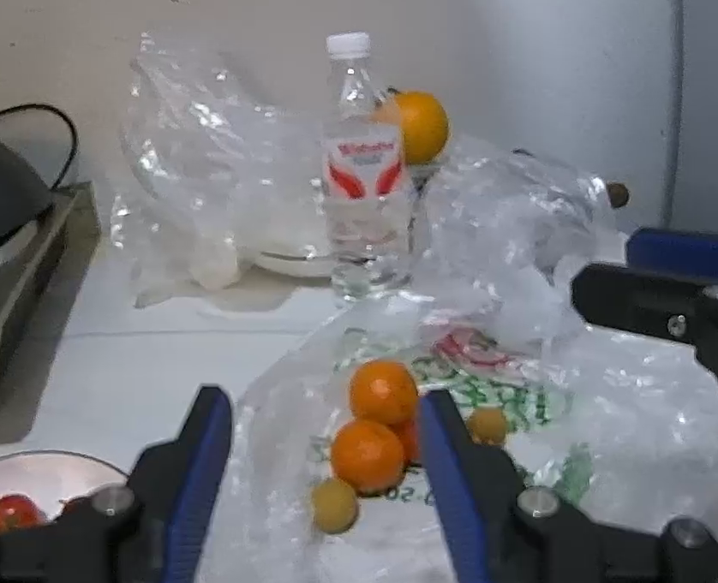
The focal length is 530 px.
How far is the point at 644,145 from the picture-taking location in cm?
82.9

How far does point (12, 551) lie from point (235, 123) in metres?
0.355

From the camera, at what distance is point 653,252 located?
162 mm

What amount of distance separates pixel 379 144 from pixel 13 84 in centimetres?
53.0

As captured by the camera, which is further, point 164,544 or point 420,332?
point 420,332

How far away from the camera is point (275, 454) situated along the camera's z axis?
276 millimetres

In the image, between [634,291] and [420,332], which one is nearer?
[634,291]

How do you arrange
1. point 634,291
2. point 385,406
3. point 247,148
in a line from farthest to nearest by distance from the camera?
point 247,148
point 385,406
point 634,291

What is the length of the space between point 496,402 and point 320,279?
231 mm

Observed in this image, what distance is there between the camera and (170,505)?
0.077 m

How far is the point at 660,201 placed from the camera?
0.892 m

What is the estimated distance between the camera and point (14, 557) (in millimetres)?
62

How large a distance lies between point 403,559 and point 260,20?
61.9cm

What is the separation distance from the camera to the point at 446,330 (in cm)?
33.7

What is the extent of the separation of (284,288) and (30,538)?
42.9cm

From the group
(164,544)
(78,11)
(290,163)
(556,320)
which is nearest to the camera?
(164,544)

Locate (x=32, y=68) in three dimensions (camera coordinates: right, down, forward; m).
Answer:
(-0.423, -0.291, 0.543)

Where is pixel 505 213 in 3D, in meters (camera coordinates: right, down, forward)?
(0.102, -0.053, 0.352)

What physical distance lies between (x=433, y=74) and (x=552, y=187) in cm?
41.9

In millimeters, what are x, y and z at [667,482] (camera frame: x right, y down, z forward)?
(174, 108, 245)

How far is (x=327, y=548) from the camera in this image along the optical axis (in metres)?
0.242

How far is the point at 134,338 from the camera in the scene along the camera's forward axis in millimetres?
426

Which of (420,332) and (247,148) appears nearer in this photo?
(420,332)
